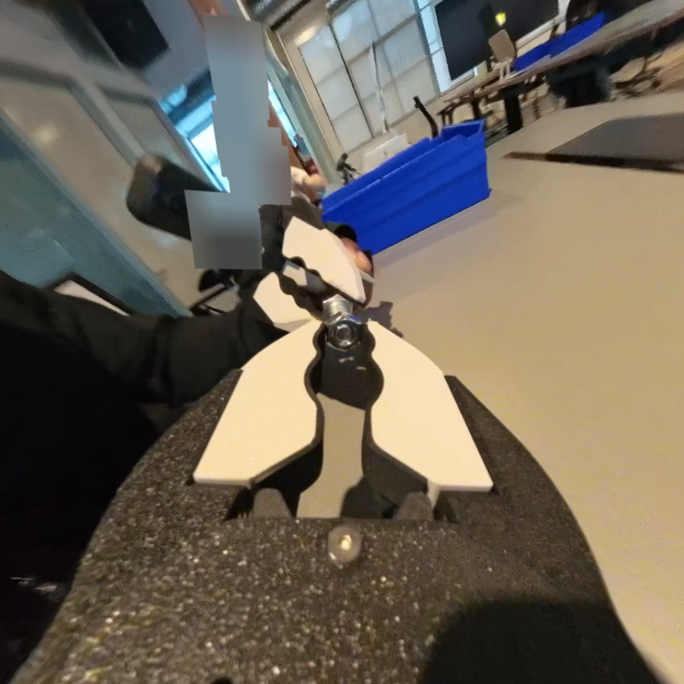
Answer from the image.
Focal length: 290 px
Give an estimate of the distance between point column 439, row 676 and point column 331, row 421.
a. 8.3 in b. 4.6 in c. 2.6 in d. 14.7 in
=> a. 8.3 in
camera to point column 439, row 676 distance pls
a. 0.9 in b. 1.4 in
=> b. 1.4 in
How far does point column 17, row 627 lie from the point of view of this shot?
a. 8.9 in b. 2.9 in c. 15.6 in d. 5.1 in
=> a. 8.9 in
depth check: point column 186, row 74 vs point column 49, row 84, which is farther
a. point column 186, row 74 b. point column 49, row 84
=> a. point column 186, row 74
